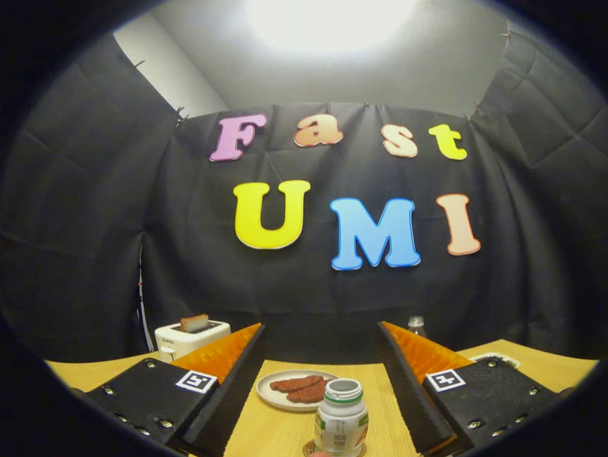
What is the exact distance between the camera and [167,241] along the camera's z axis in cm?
78.0

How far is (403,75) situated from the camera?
1.126m

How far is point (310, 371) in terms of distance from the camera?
1.432ft

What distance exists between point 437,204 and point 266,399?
90.9 cm

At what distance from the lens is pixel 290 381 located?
15.45 inches

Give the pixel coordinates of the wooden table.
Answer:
[284, 434]

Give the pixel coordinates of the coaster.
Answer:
[312, 449]

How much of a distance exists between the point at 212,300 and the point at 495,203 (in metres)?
1.247

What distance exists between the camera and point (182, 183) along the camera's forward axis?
87.6cm

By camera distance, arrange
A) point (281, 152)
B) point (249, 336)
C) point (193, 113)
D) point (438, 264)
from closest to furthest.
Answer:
1. point (249, 336)
2. point (438, 264)
3. point (281, 152)
4. point (193, 113)

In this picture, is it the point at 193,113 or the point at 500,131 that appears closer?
the point at 500,131

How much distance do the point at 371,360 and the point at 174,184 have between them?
1111 millimetres

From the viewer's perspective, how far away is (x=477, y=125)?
0.905m

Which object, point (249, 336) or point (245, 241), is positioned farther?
point (245, 241)

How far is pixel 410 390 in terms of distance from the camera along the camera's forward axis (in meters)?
0.060

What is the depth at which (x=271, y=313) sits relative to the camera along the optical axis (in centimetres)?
68.5

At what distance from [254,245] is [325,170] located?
42.5cm

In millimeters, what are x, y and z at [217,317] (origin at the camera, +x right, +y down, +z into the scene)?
(-313, 350, 689)

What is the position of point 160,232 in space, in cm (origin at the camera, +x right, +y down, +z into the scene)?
(-59.6, 1.2, 79.1)
